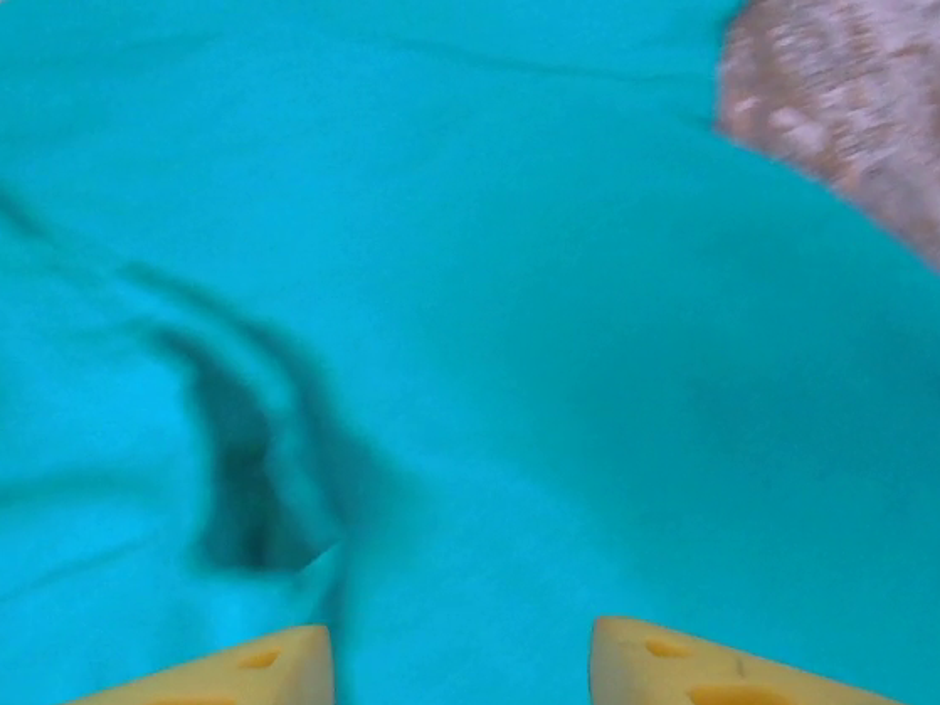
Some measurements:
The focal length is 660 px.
what correction lines the end effector up with the teal cloth at (x=387, y=320)? horizontal and vertical
left by 0.7 in and up by 0.6 in
What forward advance puts the fingertips level with the teal cloth at (x=387, y=320)?
approximately 4.0 in
